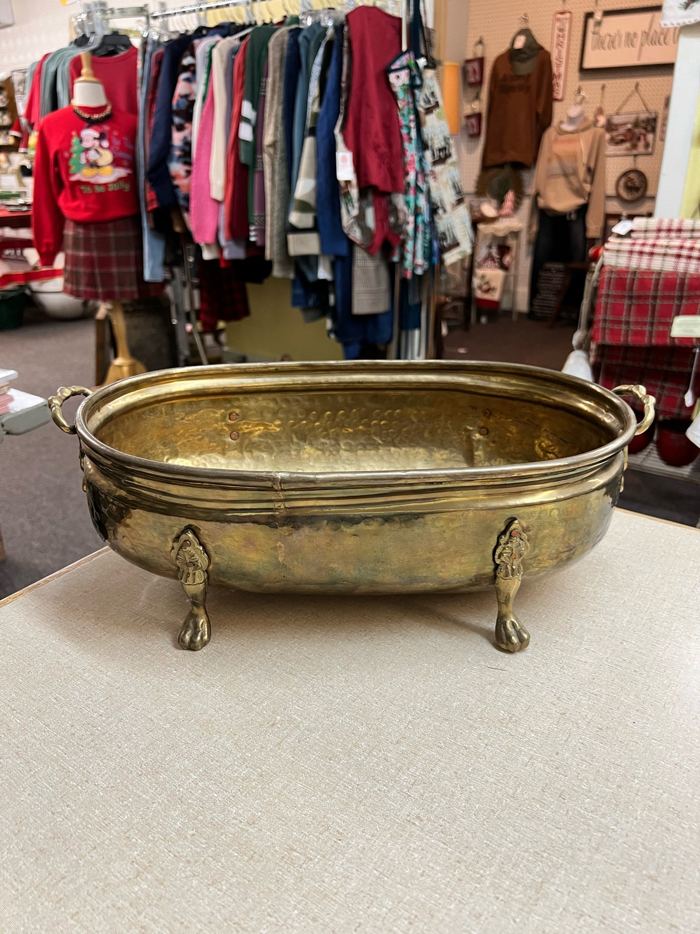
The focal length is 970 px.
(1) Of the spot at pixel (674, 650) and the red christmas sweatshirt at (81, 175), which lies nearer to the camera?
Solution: It's the spot at pixel (674, 650).
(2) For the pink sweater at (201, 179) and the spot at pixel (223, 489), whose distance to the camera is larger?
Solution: Looks like the pink sweater at (201, 179).
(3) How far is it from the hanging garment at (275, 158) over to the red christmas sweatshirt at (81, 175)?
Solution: The distance is about 0.63 metres.
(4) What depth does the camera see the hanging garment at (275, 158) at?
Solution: That's 2.71 metres.
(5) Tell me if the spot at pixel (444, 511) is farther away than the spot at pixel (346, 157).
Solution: no
